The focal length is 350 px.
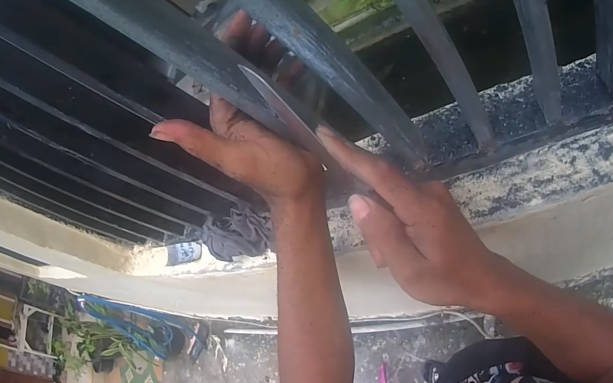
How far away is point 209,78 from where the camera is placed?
200 millimetres

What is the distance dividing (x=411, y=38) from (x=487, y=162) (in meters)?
1.314

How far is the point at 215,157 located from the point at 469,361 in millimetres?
520

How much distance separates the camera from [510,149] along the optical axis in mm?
263

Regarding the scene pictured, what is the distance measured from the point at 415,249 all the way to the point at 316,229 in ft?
0.298

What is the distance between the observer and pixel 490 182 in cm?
28.5

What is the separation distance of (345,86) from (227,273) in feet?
1.135

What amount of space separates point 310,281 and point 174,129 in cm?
16.9

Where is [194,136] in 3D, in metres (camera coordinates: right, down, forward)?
(-0.068, -0.033, 0.199)

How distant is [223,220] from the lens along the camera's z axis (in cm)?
42.7

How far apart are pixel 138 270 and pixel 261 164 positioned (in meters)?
0.522

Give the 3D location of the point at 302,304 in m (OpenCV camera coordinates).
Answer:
(-0.004, 0.100, 0.295)

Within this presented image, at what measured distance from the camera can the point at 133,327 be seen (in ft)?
7.725

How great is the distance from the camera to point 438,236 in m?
0.205

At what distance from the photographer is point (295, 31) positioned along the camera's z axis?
0.550 ft

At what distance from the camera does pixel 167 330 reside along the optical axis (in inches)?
95.71

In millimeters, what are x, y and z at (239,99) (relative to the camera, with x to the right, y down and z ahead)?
(-45, -61, 221)

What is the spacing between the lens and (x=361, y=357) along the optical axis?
1550 millimetres
